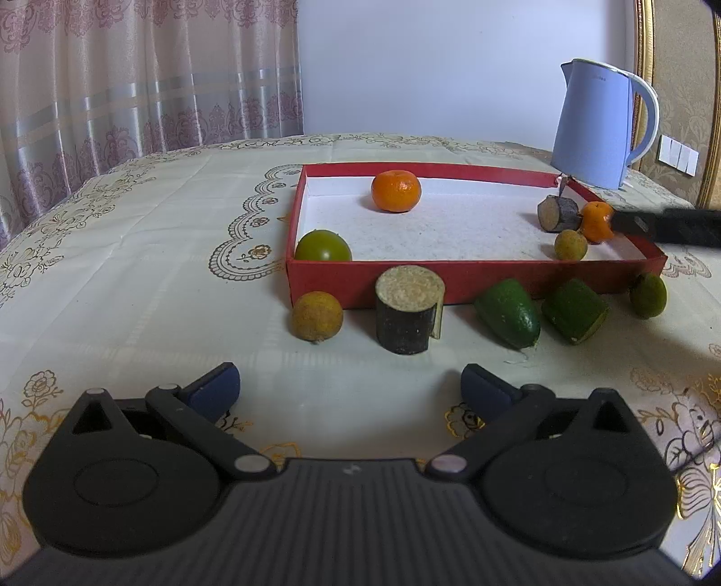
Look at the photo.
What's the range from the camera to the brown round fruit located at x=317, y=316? About 0.167 m
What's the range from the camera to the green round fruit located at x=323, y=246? About 0.195 m
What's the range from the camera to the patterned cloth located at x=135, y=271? About 0.235 m
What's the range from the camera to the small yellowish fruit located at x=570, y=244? About 0.233 m
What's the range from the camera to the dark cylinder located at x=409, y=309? About 0.152 m
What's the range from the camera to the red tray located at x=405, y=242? About 0.261 m
